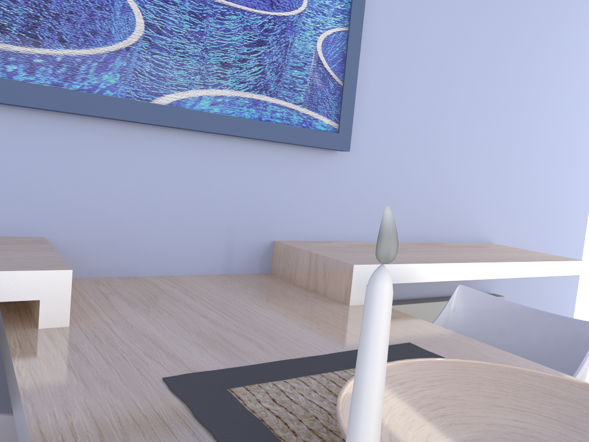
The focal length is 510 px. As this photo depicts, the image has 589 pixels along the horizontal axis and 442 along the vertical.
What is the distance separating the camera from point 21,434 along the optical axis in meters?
0.72

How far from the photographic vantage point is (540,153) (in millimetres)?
2711

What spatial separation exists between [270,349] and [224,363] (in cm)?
13

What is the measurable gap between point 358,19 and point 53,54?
1.06m

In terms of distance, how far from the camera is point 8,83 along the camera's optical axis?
1299 mm

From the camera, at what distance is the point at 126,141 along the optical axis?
1.54 meters

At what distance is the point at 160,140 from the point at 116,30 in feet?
1.11

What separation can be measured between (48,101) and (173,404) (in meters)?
0.96

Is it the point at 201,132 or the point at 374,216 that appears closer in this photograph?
the point at 201,132

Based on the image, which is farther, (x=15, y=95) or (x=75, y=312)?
(x=15, y=95)

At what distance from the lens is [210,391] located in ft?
2.70

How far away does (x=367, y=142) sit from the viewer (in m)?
2.06

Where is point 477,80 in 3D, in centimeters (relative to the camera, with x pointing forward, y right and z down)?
(237, 85, -65)

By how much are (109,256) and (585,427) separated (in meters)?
1.30

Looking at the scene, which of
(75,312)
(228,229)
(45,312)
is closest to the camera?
(45,312)

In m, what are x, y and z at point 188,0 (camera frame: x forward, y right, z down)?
(1.52, -0.32, -0.66)

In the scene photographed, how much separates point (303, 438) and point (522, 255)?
1.75m

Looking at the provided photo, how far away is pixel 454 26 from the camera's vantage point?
7.36ft

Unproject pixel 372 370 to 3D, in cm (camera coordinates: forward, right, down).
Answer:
(30, 5, 9)

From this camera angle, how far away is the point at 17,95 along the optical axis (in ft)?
4.31

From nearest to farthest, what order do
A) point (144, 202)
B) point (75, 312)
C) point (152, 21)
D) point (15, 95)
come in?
point (75, 312)
point (15, 95)
point (152, 21)
point (144, 202)

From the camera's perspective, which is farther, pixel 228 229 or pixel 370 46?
pixel 370 46

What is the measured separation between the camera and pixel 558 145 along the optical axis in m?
2.79
